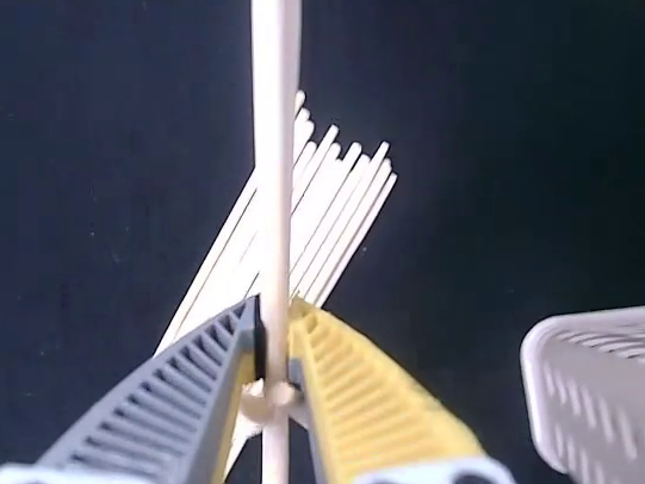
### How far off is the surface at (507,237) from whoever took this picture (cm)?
Somewhere near 27.4 centimeters.

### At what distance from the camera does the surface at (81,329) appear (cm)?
29.6 centimeters.

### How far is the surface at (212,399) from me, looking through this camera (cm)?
Estimated at 9.7 centimeters.

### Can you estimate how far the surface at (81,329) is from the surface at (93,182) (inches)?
Straight line: 3.2 inches.

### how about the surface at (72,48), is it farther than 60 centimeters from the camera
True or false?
False.

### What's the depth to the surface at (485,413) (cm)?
Approximately 27.0 centimeters.

